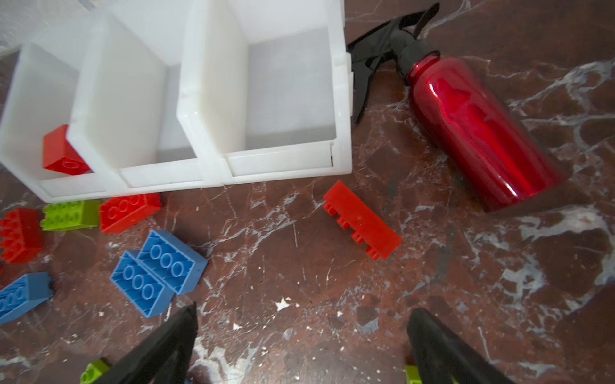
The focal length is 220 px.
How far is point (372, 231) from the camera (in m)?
0.163
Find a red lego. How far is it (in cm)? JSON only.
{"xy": [362, 219], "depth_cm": 16.7}
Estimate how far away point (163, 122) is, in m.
0.273
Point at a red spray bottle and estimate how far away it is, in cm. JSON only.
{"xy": [476, 130], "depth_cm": 14.7}
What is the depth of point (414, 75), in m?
0.177
